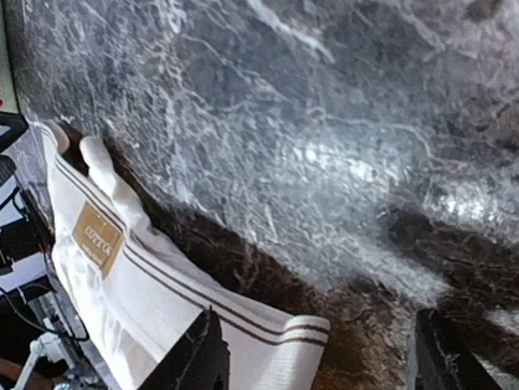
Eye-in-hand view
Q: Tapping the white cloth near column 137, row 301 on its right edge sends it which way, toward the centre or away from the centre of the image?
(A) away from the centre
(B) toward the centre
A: A
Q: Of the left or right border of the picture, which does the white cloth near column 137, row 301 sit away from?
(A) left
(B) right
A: B
